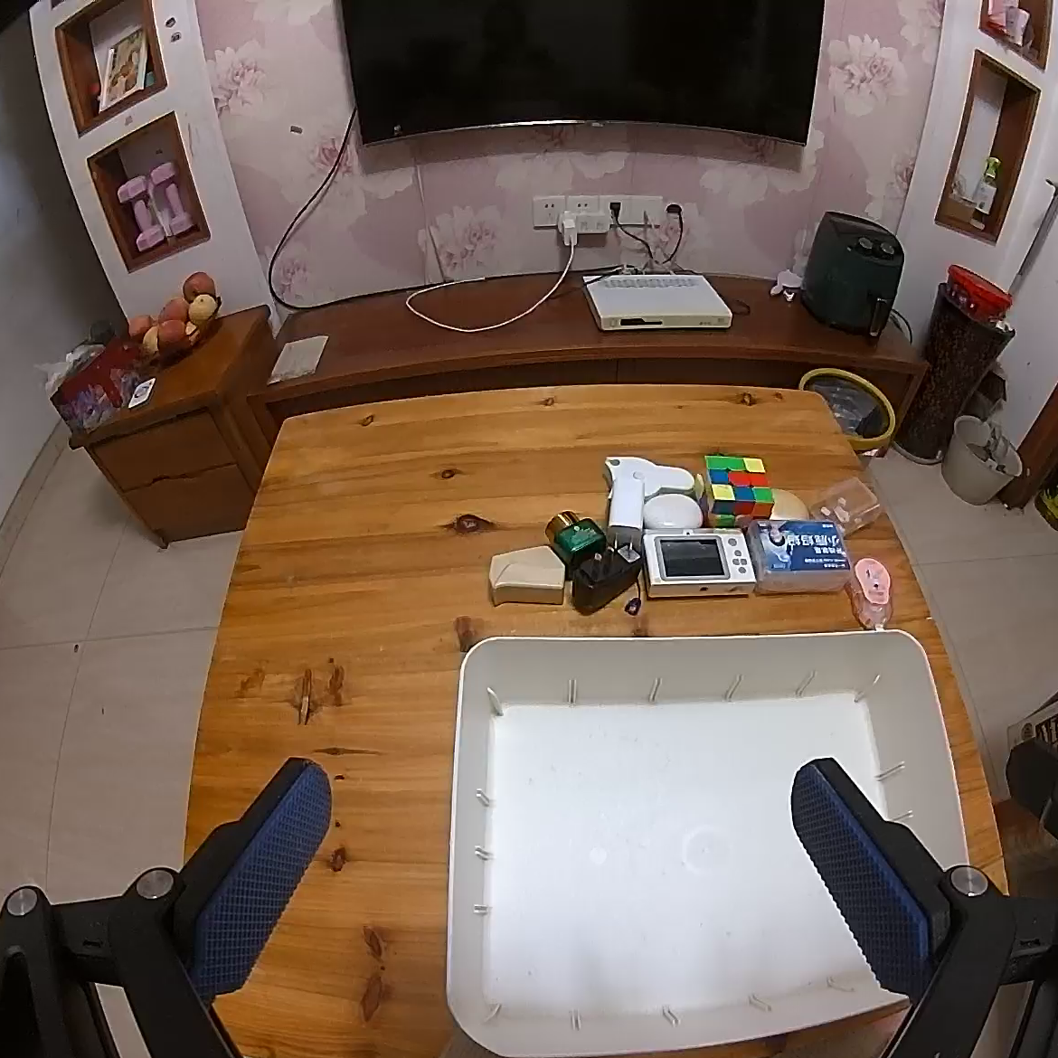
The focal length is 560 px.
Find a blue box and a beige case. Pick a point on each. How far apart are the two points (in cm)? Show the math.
Blue box: pixel (804, 554), depth ~ 42.4 cm
Beige case: pixel (525, 580), depth ~ 42.3 cm
Difference across the image ~ 22.9 cm
Depth difference = 42.4 - 42.3 = 0.1 cm
Straight-line distance = sqrt(difference across the image**2 + depth difference**2) = sqrt(22.9**2 + 0.1**2) = 22.9 cm
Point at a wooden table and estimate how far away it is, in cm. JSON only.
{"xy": [374, 507], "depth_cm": 49.7}
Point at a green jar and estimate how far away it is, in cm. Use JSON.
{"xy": [575, 539], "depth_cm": 42.5}
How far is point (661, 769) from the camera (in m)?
0.37
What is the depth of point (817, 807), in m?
0.10
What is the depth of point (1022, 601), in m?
1.18
